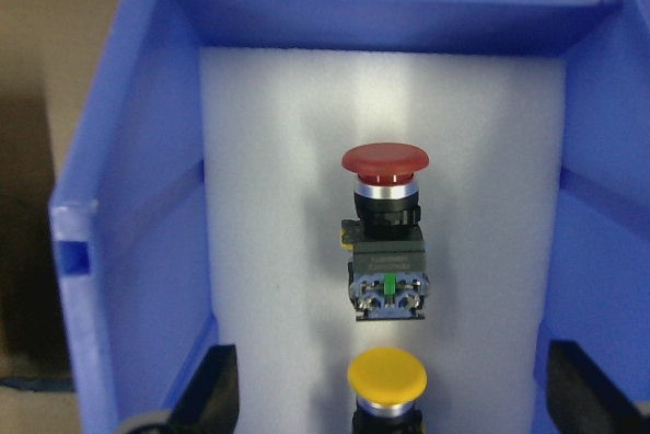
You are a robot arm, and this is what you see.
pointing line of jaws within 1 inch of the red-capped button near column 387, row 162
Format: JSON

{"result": false}

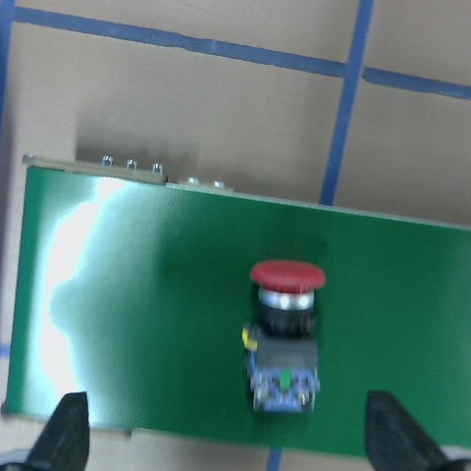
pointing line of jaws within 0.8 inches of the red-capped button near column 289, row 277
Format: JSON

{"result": false}

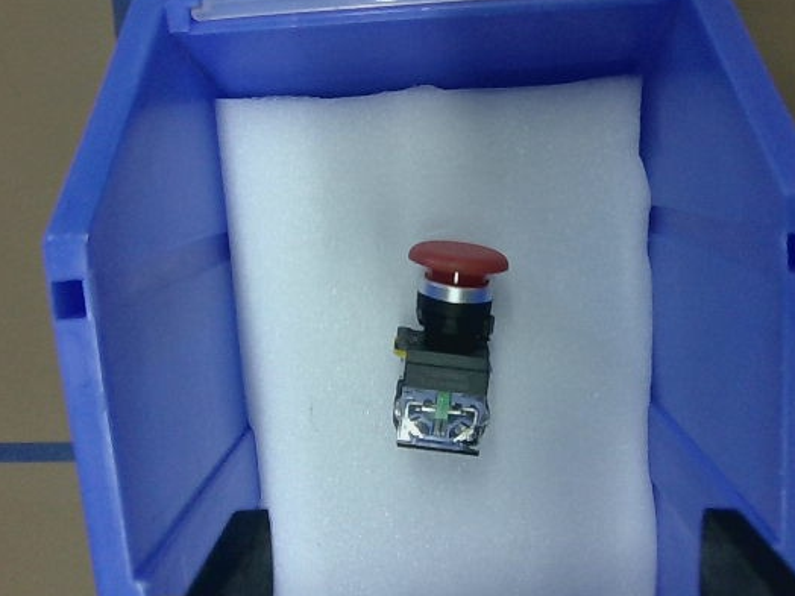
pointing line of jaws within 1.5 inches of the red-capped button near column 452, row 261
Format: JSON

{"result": false}

